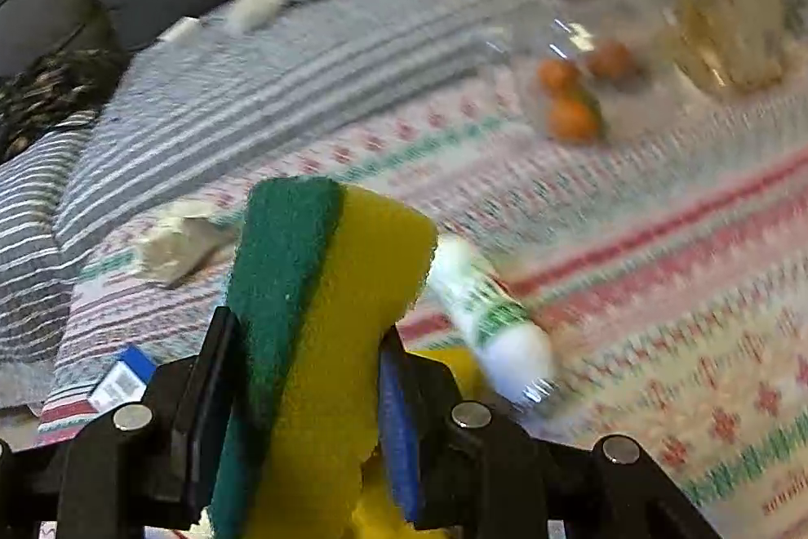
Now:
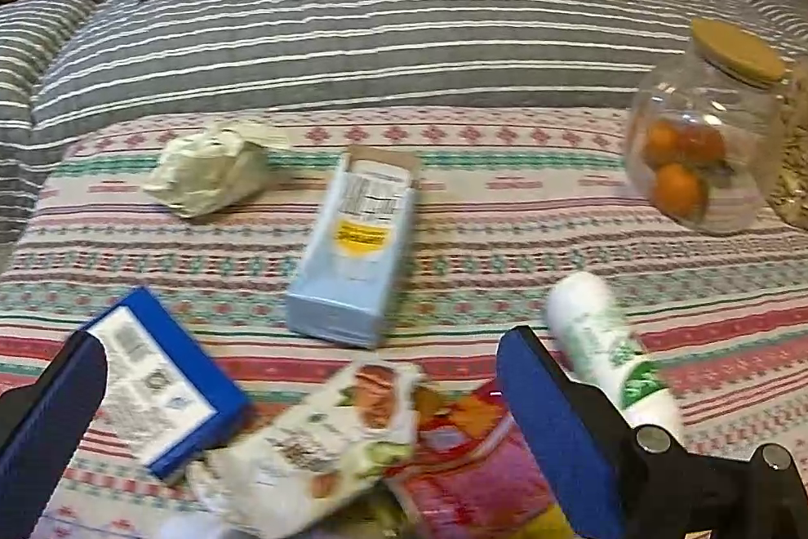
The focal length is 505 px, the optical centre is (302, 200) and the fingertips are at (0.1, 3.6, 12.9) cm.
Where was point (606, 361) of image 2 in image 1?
[456, 313]
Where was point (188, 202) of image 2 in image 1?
[160, 275]
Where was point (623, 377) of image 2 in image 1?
[474, 320]
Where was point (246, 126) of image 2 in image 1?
[180, 207]
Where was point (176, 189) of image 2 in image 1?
[148, 269]
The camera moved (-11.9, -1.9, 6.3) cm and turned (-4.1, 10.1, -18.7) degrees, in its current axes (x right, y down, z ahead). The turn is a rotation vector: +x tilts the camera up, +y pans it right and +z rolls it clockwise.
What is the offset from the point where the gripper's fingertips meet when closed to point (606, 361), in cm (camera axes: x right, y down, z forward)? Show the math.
In image 1: (456, 313)
Lens distortion: too large to triangulate
Estimated depth: about 18.9 cm
Right of the camera: about 13.7 cm
Down from the camera: about 7.3 cm
Offset = (right, down, depth) - fingertips = (13.7, 7.3, 18.9) - (0.1, 3.6, 12.9) = (13.6, 3.7, 6.0) cm
If I closed now, would that point be between the fingertips? no
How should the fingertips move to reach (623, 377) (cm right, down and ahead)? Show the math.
In image 1: (474, 320)
Lens distortion: too large to triangulate
Estimated depth: about 17.9 cm
Right of the camera: about 14.1 cm
Down from the camera: about 7.8 cm
Offset = (right, down, depth) - fingertips = (14.1, 7.8, 17.9) - (0.1, 3.6, 12.9) = (14.0, 4.2, 5.0) cm
If I closed now, would that point be between the fingertips? no
